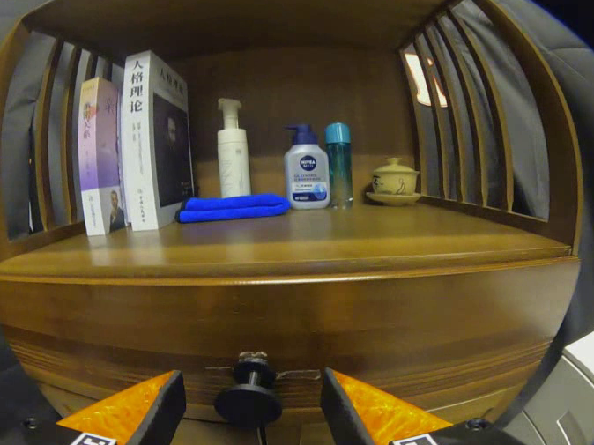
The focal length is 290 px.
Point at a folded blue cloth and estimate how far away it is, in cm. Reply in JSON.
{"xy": [233, 207], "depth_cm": 34.4}
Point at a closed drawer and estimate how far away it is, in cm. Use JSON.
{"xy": [395, 335], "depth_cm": 16.0}
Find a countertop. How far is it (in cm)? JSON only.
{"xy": [306, 246], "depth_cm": 19.4}
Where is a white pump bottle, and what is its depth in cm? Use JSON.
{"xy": [233, 150], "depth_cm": 37.4}
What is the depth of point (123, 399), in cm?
10.5
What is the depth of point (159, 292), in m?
0.166
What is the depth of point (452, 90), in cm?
26.4
